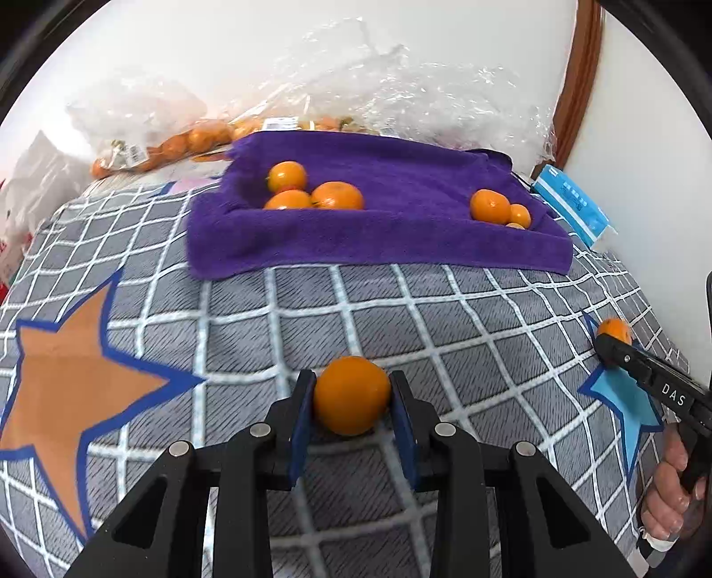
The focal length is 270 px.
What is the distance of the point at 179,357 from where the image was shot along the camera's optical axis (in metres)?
0.117

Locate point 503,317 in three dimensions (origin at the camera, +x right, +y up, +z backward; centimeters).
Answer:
(10.8, -0.6, -17.3)

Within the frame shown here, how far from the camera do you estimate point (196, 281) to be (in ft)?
0.491

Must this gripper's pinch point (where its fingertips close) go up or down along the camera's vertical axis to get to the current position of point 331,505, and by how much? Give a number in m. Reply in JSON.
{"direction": "down", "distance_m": 0.041}

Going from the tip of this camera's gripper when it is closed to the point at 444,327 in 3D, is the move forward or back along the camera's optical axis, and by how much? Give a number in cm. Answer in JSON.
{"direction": "forward", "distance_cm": 2.9}

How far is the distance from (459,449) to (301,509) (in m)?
0.063

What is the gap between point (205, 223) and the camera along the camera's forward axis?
13.8 cm

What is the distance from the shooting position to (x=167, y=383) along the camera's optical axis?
0.107 meters

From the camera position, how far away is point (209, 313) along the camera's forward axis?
13.9cm

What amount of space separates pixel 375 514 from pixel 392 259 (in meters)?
0.154

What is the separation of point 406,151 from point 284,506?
37.8cm

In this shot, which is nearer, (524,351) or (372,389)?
(372,389)

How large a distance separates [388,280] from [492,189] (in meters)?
0.244

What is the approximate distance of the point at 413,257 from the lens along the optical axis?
188 mm

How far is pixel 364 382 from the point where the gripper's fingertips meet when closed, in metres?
0.030

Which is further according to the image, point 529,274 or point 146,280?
point 529,274

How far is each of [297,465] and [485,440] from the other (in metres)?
0.093

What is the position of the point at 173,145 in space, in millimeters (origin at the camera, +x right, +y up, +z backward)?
(-247, 227, -269)

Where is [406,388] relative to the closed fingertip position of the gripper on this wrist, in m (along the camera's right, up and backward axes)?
(0.021, 0.004, 0.030)

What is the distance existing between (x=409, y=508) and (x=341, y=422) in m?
0.047

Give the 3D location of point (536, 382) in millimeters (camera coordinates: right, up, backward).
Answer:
(116, -46, -139)

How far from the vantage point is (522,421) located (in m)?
0.118

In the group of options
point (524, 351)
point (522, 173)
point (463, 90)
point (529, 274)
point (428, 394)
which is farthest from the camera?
point (522, 173)

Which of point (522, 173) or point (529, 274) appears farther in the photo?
point (522, 173)

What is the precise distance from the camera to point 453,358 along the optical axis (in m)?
0.144

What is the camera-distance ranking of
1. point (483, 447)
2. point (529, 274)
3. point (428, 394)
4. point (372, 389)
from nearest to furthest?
1. point (483, 447)
2. point (372, 389)
3. point (428, 394)
4. point (529, 274)

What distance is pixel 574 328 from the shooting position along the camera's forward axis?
0.179m
